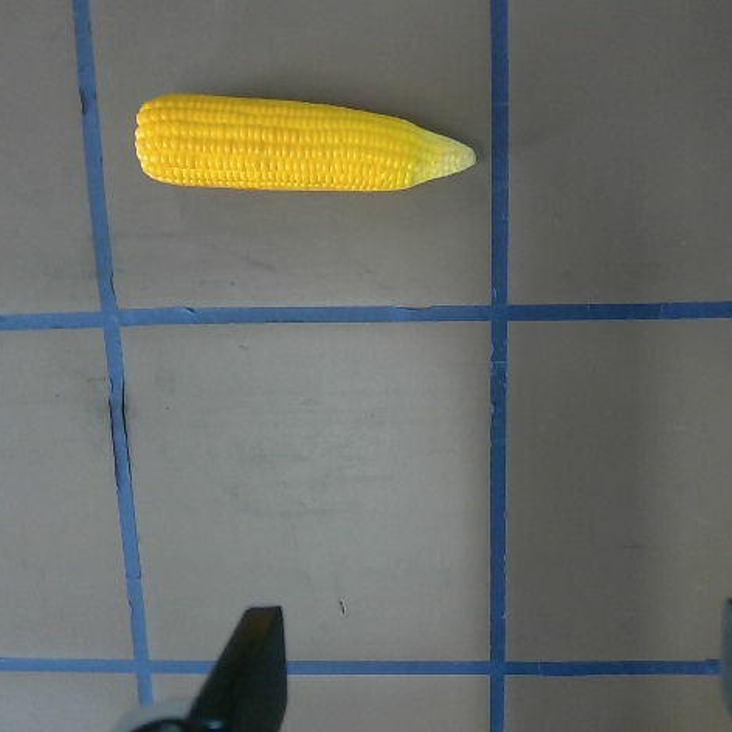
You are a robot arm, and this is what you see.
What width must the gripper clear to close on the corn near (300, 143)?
Around 46 mm.
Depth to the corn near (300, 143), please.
Around 376 mm.
